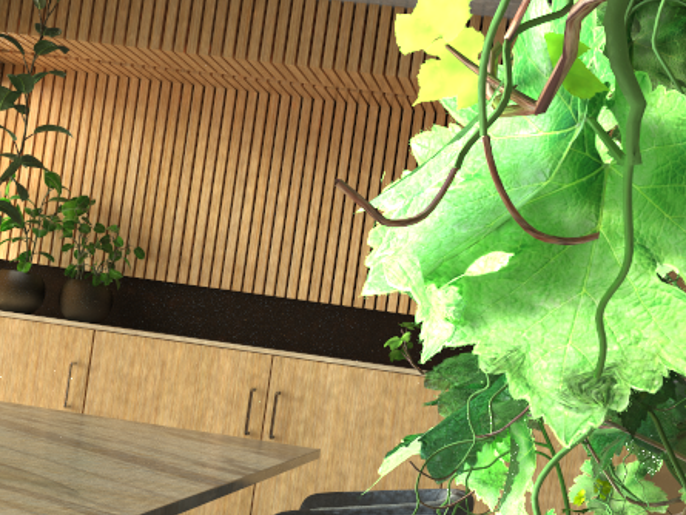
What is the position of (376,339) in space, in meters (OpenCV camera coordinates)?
(0.24, 0.59, 9.75)

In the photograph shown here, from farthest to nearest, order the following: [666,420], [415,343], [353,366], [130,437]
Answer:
[415,343] → [353,366] → [130,437] → [666,420]

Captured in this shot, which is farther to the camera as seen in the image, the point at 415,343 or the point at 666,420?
the point at 415,343

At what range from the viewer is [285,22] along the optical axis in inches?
341

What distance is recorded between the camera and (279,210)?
9726 mm

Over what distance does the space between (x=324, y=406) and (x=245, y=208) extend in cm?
165

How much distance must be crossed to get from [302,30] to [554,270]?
8471mm

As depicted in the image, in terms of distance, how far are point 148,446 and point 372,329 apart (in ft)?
16.6

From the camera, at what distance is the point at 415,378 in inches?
350

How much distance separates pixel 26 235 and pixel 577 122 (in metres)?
9.68

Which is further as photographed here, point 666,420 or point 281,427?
point 281,427

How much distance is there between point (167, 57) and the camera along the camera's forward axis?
900 cm

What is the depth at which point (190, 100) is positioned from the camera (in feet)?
32.5

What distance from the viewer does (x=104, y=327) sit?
921cm

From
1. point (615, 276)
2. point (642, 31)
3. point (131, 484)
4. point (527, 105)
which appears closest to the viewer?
point (527, 105)

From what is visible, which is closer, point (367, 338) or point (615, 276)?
point (615, 276)

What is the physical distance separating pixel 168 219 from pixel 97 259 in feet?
1.90

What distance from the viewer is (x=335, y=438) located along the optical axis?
8929 millimetres

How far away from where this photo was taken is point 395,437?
888 cm

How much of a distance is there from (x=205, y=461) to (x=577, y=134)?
4.33 meters

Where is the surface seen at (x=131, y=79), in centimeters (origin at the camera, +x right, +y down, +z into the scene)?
(-152, -128, 997)

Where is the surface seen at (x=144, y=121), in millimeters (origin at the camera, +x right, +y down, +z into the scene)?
(-1434, -981, 9943)

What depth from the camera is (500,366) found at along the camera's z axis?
30 cm
